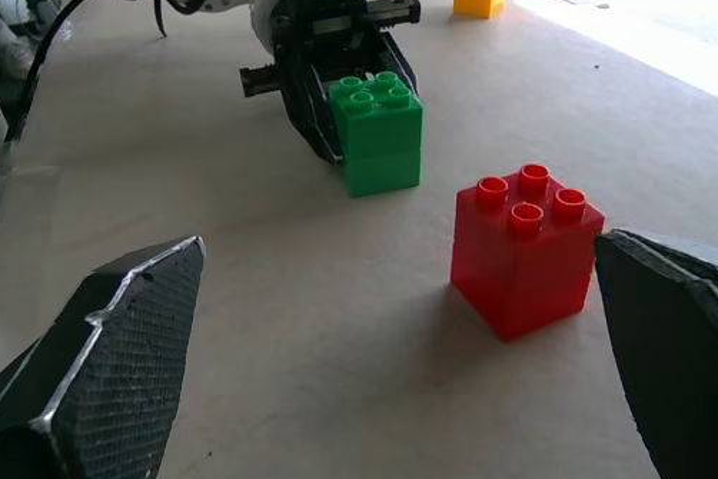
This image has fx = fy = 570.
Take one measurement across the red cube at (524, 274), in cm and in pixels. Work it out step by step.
Actual size ~ 5.3 cm
Edge pixels: (520, 336), (533, 164)
Apparent size = sqrt((533 - 520)**2 + (336 - 164)**2) = 172 px
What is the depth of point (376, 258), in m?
0.206
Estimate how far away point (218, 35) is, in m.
0.405
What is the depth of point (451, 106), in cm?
30.0
